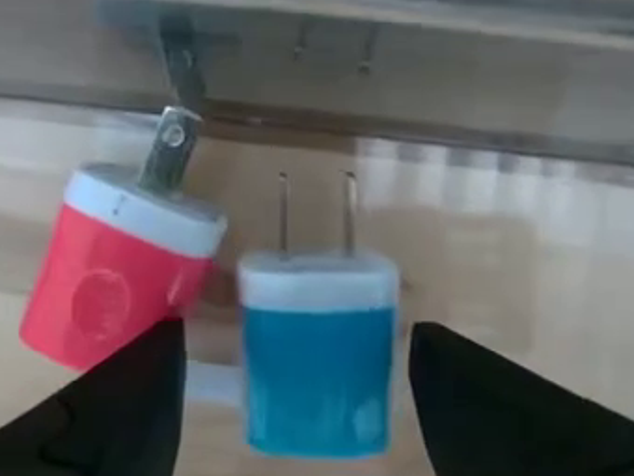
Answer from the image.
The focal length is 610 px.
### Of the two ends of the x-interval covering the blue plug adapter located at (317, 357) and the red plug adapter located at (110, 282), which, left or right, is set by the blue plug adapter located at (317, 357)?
Right

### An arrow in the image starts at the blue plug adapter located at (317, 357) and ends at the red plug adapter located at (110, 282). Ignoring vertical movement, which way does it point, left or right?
Left

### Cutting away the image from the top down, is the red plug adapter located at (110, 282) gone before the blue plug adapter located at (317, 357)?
Yes

